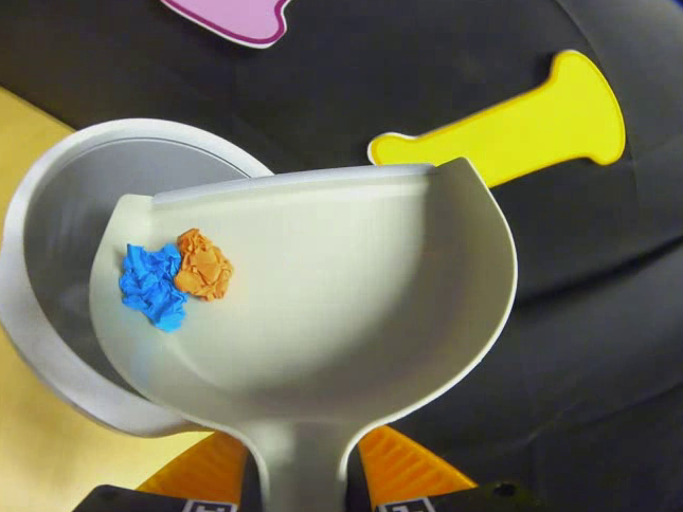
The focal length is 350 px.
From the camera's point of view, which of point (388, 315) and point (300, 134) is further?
point (300, 134)

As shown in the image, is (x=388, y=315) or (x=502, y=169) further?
(x=502, y=169)

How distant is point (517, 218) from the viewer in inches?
16.06

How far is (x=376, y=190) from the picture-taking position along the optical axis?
0.19 meters

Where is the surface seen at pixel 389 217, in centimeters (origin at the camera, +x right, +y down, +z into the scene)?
(2.7, -2.4, 18.5)

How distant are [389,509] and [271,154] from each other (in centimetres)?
40.1

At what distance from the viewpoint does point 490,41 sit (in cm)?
24.1

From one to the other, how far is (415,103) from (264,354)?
0.30m

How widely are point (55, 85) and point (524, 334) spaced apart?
91.5cm

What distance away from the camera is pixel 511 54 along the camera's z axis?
0.25 m

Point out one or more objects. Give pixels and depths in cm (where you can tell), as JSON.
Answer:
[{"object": "orange scrap", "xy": [203, 266], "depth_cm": 16.8}, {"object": "blue scrap", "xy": [151, 286]}, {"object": "bin", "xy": [46, 230]}, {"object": "dustpan", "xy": [342, 304], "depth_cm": 16.9}]

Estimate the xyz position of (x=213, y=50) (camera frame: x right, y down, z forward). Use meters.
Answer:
(-0.122, -0.243, 0.268)

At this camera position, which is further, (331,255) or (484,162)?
(484,162)

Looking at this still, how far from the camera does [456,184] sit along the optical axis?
0.617 feet

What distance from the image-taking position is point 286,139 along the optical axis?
1.207 feet

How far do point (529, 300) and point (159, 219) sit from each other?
595 mm

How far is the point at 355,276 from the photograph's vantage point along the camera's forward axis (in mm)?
175

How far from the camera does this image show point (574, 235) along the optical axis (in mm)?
413
